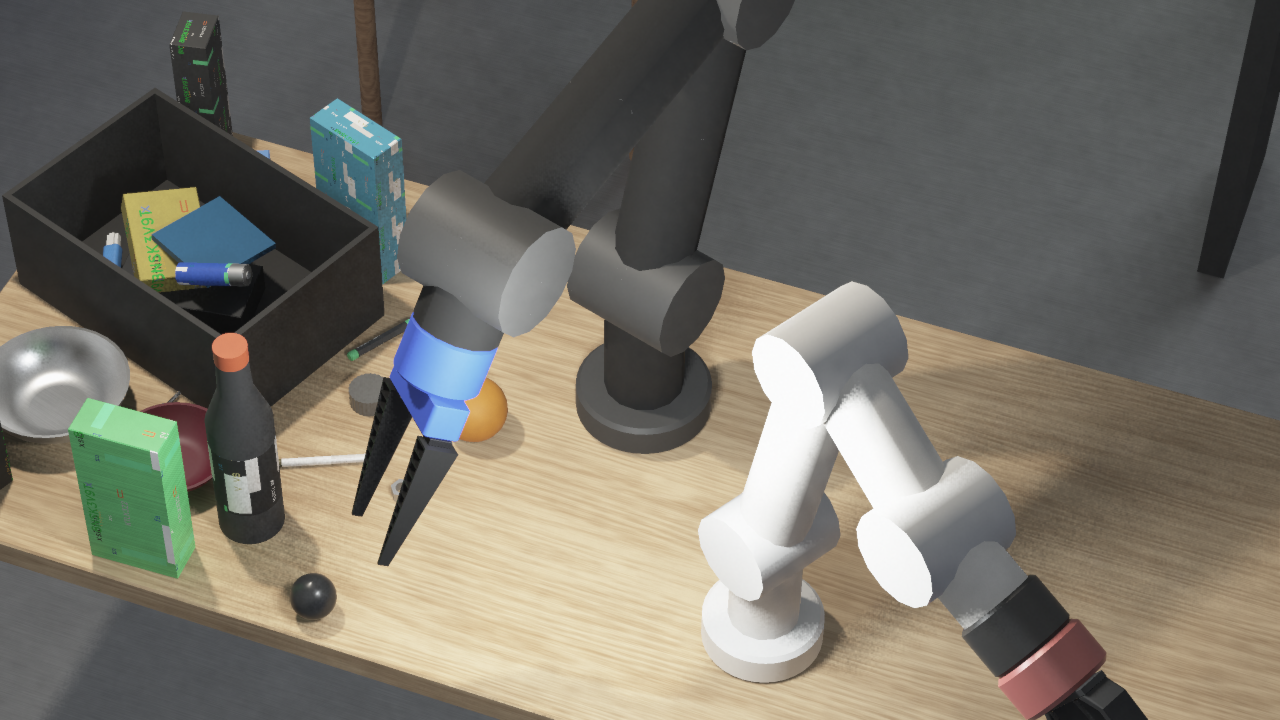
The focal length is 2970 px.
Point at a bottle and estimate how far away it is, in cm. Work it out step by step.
Location: (242, 448)
Opposite edges: (207, 442), (275, 434)
Size in pixels = √((275 - 207)² + (442 - 434)²) = 68 px
Actual size ≈ 6.0 cm
Distance = focal length × actual size / size in pixels = 2970 × 6.0 / 68 = 262.1 cm
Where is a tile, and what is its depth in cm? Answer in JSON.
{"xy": [214, 236], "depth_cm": 282.9}
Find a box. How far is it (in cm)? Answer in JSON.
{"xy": [362, 173], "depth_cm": 281.4}
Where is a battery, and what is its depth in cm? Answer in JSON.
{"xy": [213, 274], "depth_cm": 276.5}
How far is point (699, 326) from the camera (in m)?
2.693
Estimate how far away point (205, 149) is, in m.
2.913
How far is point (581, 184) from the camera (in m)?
2.390
